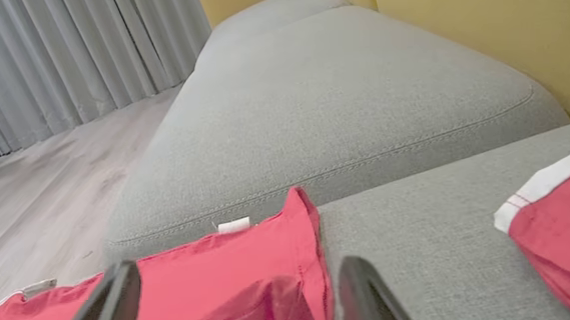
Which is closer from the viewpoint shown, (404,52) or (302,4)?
(404,52)

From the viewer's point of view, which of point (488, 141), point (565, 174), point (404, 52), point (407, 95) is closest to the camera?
point (565, 174)

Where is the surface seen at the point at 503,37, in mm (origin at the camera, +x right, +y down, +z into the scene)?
(278, -154, 693)

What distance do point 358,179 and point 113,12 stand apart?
3.36 meters

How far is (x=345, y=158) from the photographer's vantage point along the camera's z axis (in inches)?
21.37

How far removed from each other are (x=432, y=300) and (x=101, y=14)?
3.66 m

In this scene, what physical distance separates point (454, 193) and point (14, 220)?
212.2 cm

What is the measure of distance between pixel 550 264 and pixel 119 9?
11.995ft

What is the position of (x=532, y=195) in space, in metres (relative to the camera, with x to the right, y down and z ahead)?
(0.110, 0.017, 0.233)

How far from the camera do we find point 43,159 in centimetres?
297.9

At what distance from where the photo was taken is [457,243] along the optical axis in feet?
0.89

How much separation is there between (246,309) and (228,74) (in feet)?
2.99

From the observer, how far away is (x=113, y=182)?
198.6 centimetres

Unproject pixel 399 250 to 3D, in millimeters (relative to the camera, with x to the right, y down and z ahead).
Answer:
(64, 52, 282)

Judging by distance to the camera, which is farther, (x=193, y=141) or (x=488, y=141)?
(x=193, y=141)

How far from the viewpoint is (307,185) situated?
21.24 inches

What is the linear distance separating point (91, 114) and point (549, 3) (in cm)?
355.7

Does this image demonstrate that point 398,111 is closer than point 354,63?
Yes

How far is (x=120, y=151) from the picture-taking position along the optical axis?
2.44m

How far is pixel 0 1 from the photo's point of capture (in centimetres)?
339.7

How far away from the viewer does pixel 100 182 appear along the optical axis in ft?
6.77

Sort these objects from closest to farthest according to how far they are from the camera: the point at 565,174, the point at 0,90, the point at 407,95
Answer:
1. the point at 565,174
2. the point at 407,95
3. the point at 0,90

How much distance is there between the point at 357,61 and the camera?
2.576 feet
